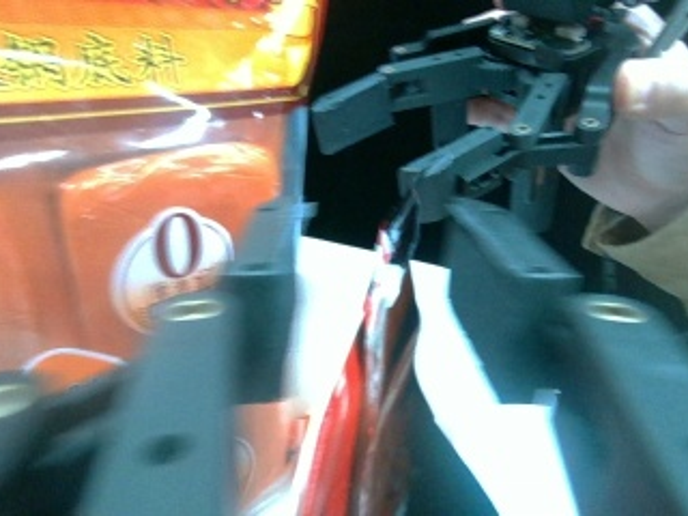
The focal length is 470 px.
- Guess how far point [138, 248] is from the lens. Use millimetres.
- 118 millimetres.
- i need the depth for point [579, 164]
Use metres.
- 0.178 metres.
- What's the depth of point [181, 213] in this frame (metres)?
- 0.123 metres.
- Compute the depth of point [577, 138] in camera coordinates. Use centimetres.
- 17.3 centimetres.
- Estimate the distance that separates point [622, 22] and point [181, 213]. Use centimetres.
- 20.1 centimetres.
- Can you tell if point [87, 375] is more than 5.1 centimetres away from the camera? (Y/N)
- Y.
